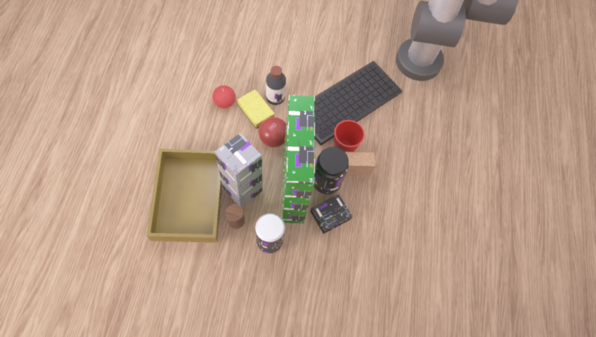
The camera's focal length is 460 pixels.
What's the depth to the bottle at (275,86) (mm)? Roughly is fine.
1201

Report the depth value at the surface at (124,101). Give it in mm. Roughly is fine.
1258

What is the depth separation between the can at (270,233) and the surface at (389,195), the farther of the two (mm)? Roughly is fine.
187

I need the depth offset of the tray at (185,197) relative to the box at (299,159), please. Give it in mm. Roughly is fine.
239

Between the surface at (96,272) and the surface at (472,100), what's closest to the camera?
surface at (96,272)

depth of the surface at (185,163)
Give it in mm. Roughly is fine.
1191

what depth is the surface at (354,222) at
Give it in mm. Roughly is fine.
1160

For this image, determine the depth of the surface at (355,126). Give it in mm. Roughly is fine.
1187

